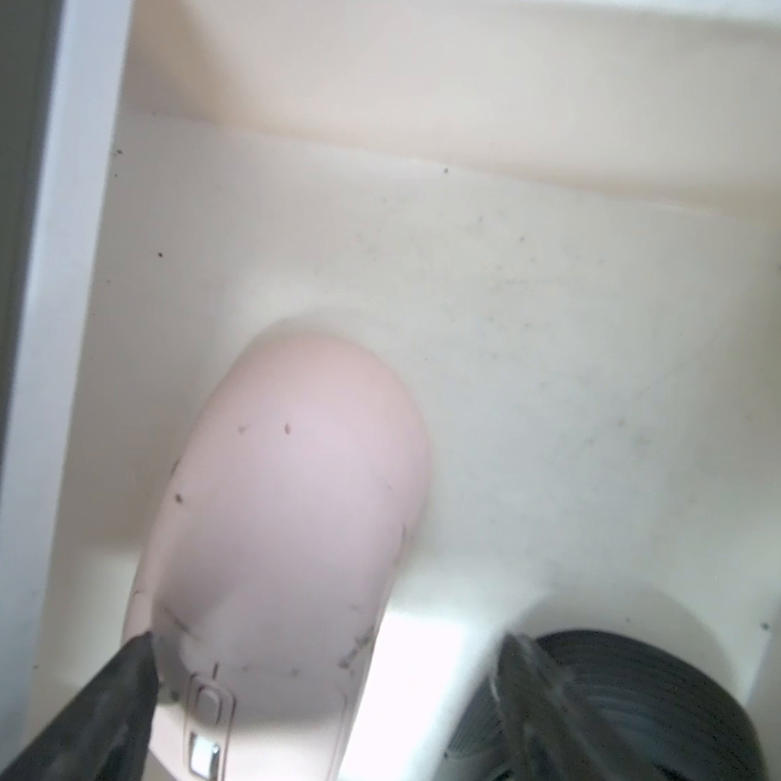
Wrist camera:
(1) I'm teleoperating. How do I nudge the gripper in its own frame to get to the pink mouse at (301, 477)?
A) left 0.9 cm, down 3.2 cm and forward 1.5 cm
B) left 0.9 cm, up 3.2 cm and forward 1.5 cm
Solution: B)
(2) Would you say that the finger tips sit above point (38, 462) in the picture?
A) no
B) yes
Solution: A)
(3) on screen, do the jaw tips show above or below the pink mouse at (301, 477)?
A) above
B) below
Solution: B)
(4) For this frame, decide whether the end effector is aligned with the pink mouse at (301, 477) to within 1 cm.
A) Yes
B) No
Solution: B)
